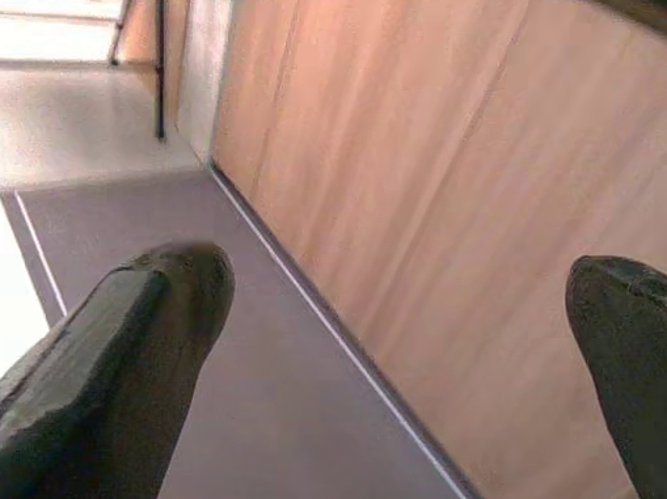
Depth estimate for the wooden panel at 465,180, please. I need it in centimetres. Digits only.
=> 75.6
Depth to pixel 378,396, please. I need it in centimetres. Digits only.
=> 106.2
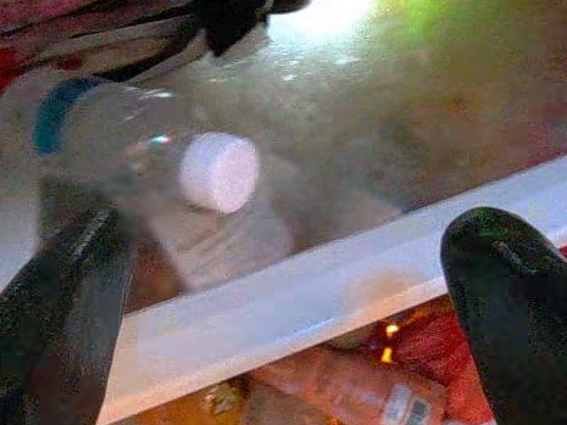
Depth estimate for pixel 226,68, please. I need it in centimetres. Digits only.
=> 40.0
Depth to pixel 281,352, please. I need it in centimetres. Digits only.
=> 15.1
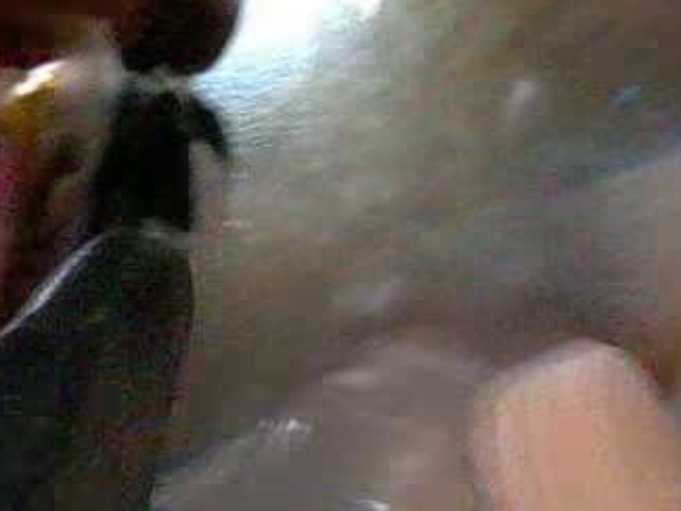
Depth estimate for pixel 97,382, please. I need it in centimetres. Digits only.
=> 7.3
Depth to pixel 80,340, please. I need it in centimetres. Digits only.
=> 7.5
